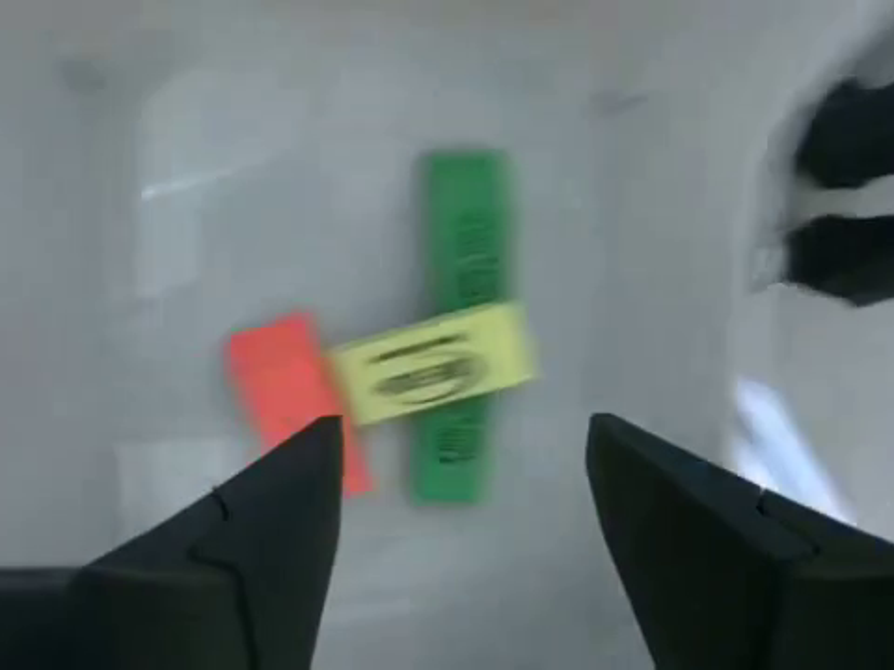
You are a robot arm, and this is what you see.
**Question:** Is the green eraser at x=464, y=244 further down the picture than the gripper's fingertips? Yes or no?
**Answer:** no

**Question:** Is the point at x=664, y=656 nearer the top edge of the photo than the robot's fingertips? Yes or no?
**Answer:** no

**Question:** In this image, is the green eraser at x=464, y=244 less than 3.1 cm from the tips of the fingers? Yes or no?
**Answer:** no

